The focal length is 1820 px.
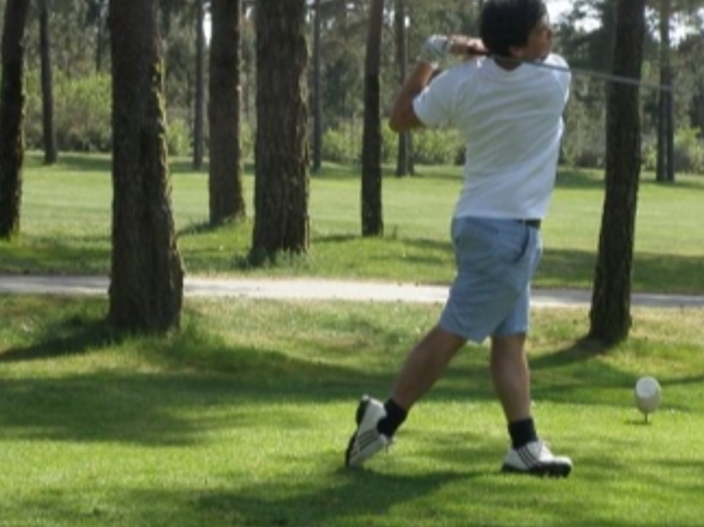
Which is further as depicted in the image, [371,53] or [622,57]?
[371,53]

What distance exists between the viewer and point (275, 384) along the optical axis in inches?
574

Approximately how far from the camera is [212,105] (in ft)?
98.0

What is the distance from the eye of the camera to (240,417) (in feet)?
36.9

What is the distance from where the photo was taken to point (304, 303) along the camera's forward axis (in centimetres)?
1972

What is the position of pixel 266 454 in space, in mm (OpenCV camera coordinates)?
(-414, 935, 9075)

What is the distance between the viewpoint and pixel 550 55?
8209 millimetres

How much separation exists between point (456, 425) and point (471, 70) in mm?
3144

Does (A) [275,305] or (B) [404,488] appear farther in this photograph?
(A) [275,305]

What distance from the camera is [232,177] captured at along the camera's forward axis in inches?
1199

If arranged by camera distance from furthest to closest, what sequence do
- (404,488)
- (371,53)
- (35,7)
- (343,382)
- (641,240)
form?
(35,7) > (641,240) > (371,53) > (343,382) > (404,488)

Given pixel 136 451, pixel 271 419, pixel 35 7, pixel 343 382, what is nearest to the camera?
pixel 136 451

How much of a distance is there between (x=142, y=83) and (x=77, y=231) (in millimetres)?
15217

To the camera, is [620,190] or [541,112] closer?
[541,112]

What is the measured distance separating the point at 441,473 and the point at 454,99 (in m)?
1.72

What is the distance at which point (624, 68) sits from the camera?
18082mm

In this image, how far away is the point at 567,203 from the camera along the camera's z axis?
60.7m

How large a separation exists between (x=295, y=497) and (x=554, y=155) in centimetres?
184

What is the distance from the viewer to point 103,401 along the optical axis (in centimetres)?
1230

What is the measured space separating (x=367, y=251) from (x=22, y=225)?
7722 millimetres

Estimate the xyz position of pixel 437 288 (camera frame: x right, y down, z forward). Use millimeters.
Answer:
(1089, 322, 23386)

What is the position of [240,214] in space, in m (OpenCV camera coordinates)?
(-1.83, -0.82, 30.41)

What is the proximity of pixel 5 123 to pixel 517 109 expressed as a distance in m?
18.5
